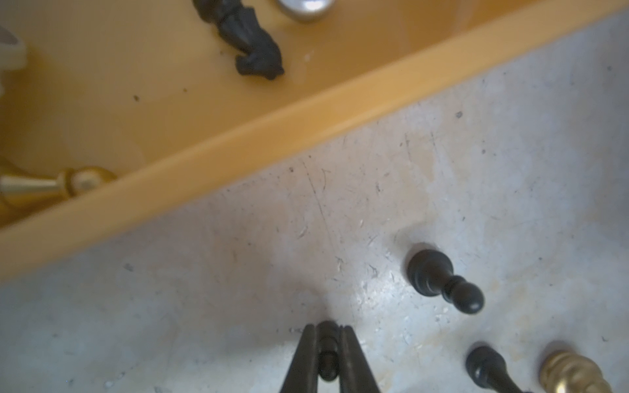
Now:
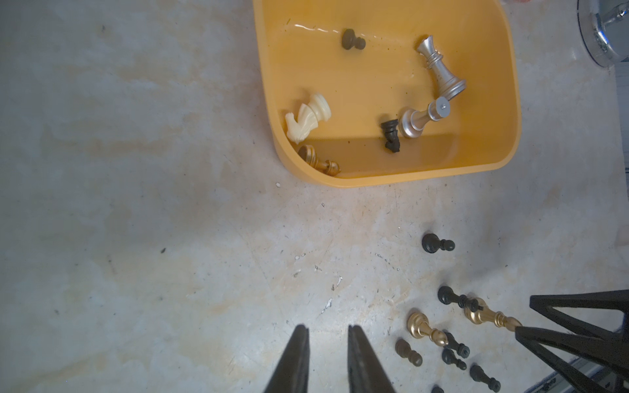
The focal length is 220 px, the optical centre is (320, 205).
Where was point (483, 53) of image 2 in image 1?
out of view
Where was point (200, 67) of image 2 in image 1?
out of view
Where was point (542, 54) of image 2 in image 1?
out of view
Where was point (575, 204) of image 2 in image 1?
out of view
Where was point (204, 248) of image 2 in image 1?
out of view
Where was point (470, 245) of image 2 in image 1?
[550, 240]
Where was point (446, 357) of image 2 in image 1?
out of view
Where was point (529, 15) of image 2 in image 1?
out of view
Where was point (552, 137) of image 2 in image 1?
out of view
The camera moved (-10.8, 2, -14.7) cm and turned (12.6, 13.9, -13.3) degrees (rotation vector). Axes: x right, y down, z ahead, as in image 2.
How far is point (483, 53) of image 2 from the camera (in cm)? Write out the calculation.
Match in image 1: out of view, so can't triangulate
Estimated depth ≈ 22.9 cm
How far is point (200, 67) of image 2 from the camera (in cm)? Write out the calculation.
Match in image 1: out of view, so can't triangulate
Estimated depth ≈ 17.8 cm
